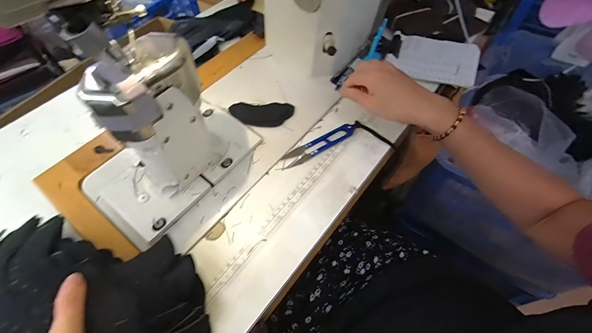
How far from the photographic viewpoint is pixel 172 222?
0.35m

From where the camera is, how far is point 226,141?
1.357 feet

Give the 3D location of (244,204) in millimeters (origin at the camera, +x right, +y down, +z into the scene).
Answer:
(-68, 51, 378)

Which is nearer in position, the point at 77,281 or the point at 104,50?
the point at 104,50

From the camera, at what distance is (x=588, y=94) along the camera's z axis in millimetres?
957

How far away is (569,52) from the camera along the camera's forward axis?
101.1 centimetres

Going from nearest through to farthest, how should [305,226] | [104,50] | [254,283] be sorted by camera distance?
[104,50], [254,283], [305,226]

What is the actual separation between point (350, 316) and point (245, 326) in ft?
0.59

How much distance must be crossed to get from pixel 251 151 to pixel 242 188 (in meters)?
0.06

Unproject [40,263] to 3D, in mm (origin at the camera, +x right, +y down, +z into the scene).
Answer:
(-237, 90, 265)

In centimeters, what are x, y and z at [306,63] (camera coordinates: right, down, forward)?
(1.8, -17.3, 48.7)

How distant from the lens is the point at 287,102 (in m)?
0.47

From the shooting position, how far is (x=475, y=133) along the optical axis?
352 millimetres

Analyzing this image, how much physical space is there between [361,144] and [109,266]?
0.34 m

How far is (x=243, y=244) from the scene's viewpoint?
13.76 inches

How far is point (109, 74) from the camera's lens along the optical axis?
0.740ft

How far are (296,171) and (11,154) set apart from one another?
0.47m

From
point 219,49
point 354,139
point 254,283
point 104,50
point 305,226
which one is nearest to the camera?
point 104,50

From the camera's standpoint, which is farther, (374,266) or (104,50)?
(374,266)

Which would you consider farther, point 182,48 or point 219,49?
point 219,49

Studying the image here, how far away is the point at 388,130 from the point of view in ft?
1.51

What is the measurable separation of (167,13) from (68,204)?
1.20 meters
